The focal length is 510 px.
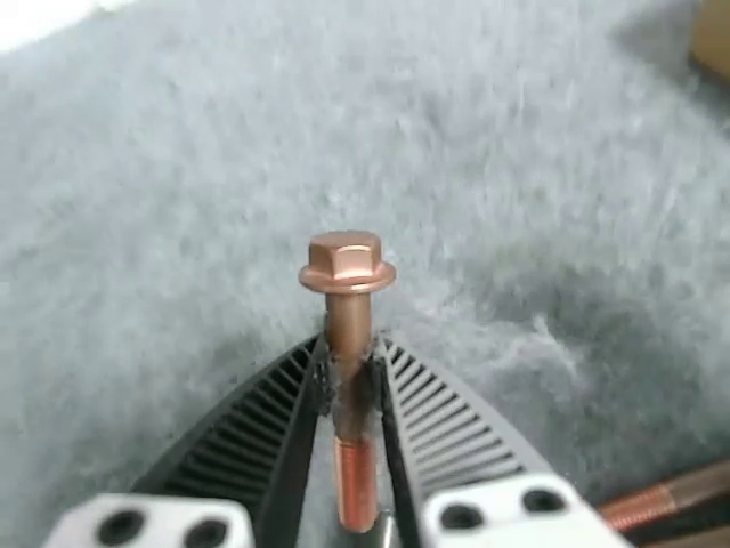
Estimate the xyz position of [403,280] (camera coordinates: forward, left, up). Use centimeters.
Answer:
(20.2, -1.5, -0.2)

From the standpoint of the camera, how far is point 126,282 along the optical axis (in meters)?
0.23

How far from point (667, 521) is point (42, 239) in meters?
0.28

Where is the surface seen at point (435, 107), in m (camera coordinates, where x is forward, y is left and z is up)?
(0.241, -0.033, 0.078)

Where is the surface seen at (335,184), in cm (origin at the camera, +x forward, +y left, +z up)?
(23.0, 1.3, 4.1)

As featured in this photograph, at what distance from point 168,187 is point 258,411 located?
0.589ft

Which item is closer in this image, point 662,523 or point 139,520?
point 139,520

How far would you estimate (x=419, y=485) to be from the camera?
7.9cm

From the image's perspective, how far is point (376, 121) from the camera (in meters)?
0.24

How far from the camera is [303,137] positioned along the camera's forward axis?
24.7cm

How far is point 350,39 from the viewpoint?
273 mm

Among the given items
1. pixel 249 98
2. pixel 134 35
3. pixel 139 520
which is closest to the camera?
pixel 139 520

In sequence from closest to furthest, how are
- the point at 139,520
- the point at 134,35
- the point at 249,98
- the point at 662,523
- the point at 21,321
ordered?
the point at 139,520 < the point at 662,523 < the point at 21,321 < the point at 249,98 < the point at 134,35

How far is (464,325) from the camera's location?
18.9 centimetres

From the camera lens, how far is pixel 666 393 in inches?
6.56

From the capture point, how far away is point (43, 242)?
0.806ft

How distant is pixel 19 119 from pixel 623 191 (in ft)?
1.04

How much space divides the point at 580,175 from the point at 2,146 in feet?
0.98

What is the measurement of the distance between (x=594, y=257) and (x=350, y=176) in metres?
0.11

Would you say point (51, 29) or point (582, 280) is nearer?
point (582, 280)

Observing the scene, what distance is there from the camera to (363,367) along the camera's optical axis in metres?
0.12

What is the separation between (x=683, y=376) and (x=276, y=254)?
0.511 ft

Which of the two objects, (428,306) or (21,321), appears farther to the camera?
(21,321)
